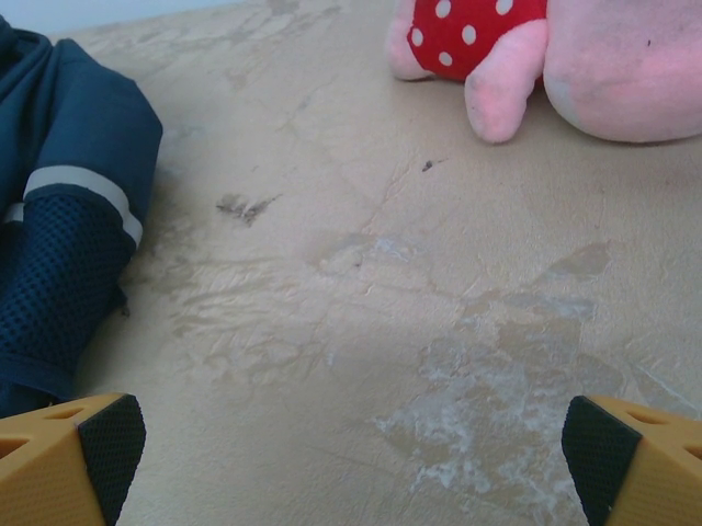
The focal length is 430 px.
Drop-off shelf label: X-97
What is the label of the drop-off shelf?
The drop-off shelf is labelled X-97.
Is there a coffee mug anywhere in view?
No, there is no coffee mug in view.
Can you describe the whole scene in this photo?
A pink plush toy is partly visible at the top right, and a dark blue fabric item with a mesh section and a pale stripe is at the left. Both rest on a worn beige surface with stains and peeling patches. Two yellow-orange gripper fingers with black pads show at the bottom corners.
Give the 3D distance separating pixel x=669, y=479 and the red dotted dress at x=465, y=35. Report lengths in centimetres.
21.2
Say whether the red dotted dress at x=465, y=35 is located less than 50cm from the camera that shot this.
Yes
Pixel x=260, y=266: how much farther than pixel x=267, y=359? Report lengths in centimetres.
2.9
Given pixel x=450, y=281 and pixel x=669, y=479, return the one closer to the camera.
pixel x=669, y=479
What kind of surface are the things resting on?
A worn, stained beige surface
